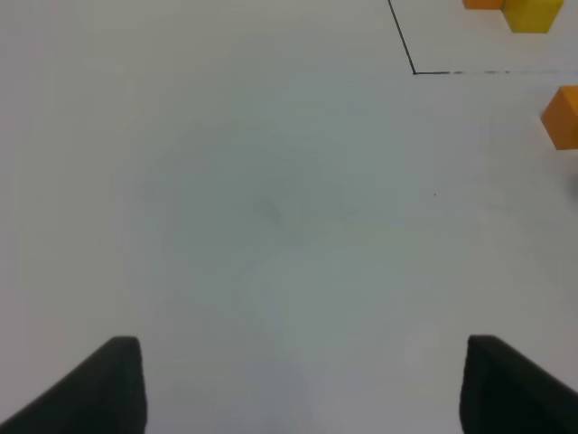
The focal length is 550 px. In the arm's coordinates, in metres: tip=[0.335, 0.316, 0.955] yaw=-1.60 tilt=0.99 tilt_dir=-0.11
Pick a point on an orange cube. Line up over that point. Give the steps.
Orange cube: pixel (562, 117)
Where the gripper would land: below the image
Gap right in the image: about 0.251 m
Gap up in the image: about 0.283 m
Image right, in the arm's axes = (cos(yaw), sin(yaw)) = (cos(-1.60), sin(-1.60)) = (-0.029, -1.000)
Image up, in the arm's axes = (-sin(yaw), cos(yaw)) = (1.000, -0.029)
Move = gap right * image right + gap up * image up = 0.251 * (-0.029, -1.000) + 0.283 * (1.000, -0.029) = (0.276, -0.259) m
New position = tip + move = (0.335, 0.316) + (0.276, -0.259) = (0.611, 0.057) m
Distance to move = sqrt(0.276^2 + (-0.259)^2) = 0.378 m
Lined up before the move (within 0.02 m)? 0.378 >= 0.02, so no
